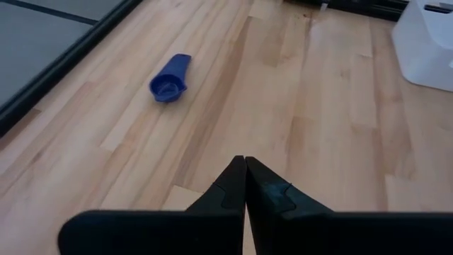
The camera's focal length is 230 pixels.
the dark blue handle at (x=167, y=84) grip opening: 5.2 centimeters.
